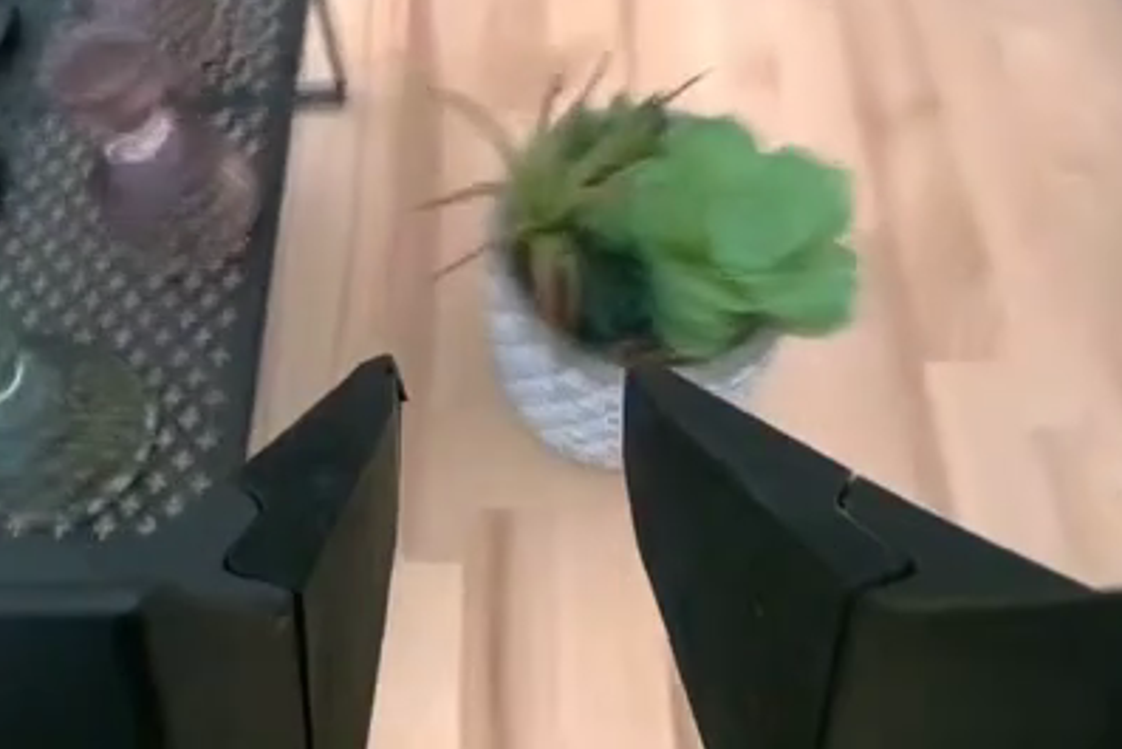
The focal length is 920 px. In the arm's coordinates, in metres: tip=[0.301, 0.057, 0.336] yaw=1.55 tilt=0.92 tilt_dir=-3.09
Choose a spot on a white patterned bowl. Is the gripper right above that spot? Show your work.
White patterned bowl: pixel (561, 382)
Where the gripper would land: (539, 720)
Gap right in the image ≈ 0.017 m
Gap up in the image ≈ 0.113 m
Image right, in the arm's axes = (cos(yaw), sin(yaw)) = (cos(1.55), sin(1.55)) = (0.021, 1.000)
Image up, in the arm's axes = (-sin(yaw), cos(yaw)) = (-1.000, 0.021)
Move = gap right · image right + gap up · image up = 0.017 · (0.021, 1.000) + 0.113 · (-1.000, 0.021) = (-0.113, 0.019) m
New position = tip + move = (0.301, 0.057) + (-0.113, 0.019) = (0.188, 0.076) m
Length of the move = √((-0.113)² + 0.019²) = 0.115 m
Lined up (within 0.02 m)? 0.115 ≥ 0.02, so no
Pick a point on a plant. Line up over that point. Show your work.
Plant: pixel (674, 227)
Where the gripper would land: (539, 720)
Gap right in the image ≈ 0.059 m
Gap up in the image ≈ 0.143 m
Image right, in the arm's axes = (cos(yaw), sin(yaw)) = (cos(1.55), sin(1.55)) = (0.021, 1.000)
Image up, in the arm's axes = (-sin(yaw), cos(yaw)) = (-1.000, 0.021)
Move = gap right · image right + gap up · image up = 0.059 · (0.021, 1.000) + 0.143 · (-1.000, 0.021) = (-0.142, 0.062) m
New position = tip + move = (0.301, 0.057) + (-0.142, 0.062) = (0.159, 0.119) m
Length of the move = √((-0.142)² + 0.062²) = 0.155 m
Lined up before moving (within 0.02 m)? 0.155 ≥ 0.02, so no
